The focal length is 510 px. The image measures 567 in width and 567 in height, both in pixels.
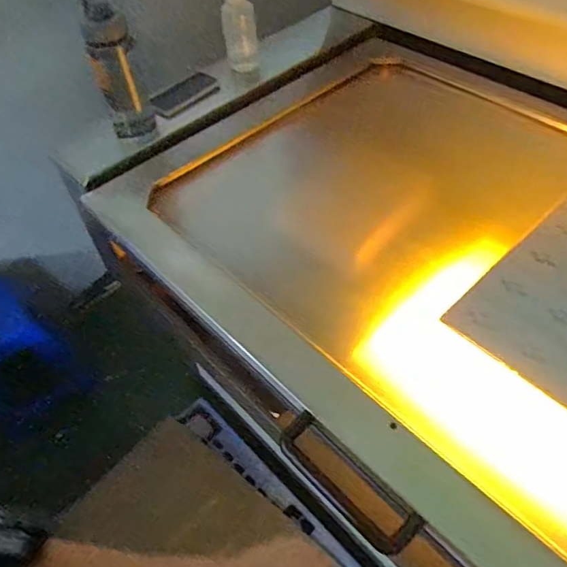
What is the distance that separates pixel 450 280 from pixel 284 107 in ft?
1.795

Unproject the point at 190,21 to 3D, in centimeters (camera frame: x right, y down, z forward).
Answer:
(-19.8, -55.7, 107.0)

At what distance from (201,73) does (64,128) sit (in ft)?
1.153

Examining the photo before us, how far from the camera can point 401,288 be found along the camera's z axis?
115.9 cm

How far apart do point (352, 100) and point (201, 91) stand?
1.203 ft

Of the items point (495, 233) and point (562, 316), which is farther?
point (495, 233)

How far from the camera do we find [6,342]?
1546 mm

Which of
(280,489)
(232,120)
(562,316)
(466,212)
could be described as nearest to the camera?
(562,316)

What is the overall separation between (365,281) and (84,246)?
0.980 m

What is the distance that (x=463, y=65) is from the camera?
118.9 cm

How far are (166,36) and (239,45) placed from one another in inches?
7.18

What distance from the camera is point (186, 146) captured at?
1029mm

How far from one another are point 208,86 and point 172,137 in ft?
0.683

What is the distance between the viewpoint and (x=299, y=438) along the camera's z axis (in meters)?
0.670

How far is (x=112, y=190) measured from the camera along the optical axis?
0.933 metres

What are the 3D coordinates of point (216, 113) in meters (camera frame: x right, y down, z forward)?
(-0.141, -0.359, 1.064)

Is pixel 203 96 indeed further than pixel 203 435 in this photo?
No

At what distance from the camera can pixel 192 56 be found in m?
1.109

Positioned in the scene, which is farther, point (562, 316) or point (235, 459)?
point (235, 459)

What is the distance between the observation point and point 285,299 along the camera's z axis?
3.507ft

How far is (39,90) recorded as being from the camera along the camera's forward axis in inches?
40.64

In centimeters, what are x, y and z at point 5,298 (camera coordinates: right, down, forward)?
(-83.0, 4.5, 151.2)

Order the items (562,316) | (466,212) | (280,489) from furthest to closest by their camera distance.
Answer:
(280,489)
(466,212)
(562,316)
